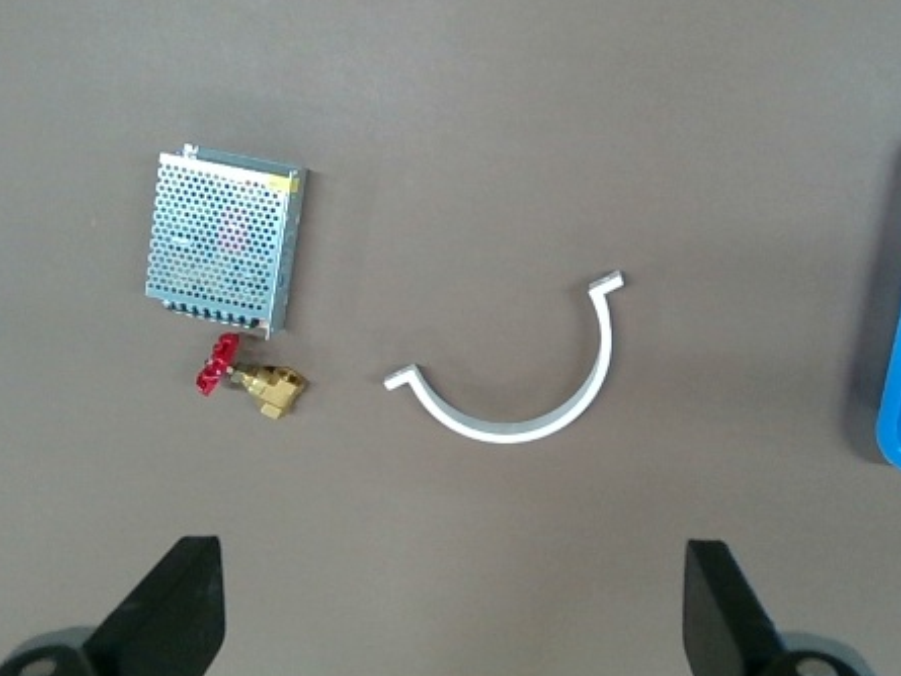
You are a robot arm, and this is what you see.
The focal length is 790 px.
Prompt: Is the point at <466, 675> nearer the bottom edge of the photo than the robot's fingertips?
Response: Yes.

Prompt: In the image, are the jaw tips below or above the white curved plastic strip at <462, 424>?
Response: Below.

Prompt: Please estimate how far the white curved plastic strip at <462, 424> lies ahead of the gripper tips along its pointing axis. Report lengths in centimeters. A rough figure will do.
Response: Roughly 44 cm.

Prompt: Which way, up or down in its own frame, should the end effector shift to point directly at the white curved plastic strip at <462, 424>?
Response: Down.

